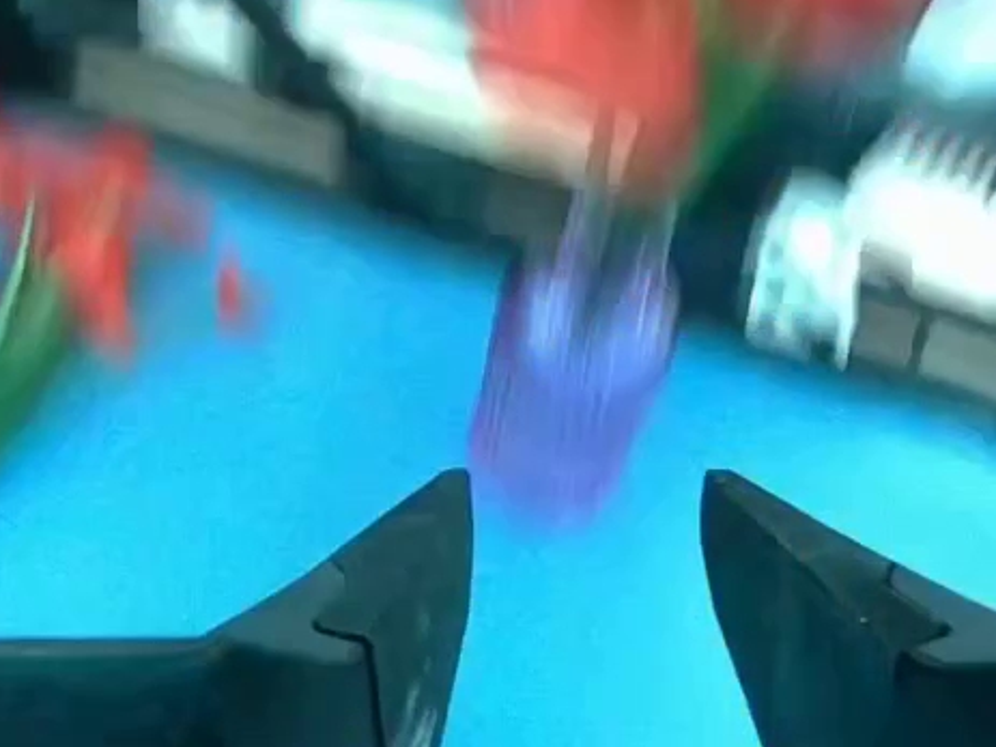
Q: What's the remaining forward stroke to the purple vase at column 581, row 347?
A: Still 0.107 m.
